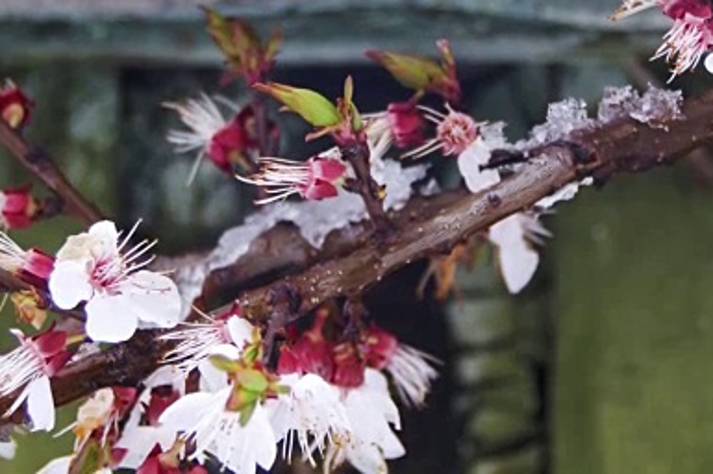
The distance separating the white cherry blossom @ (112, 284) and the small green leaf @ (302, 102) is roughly 5 centimetres.
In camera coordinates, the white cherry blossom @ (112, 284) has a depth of 34 centimetres.
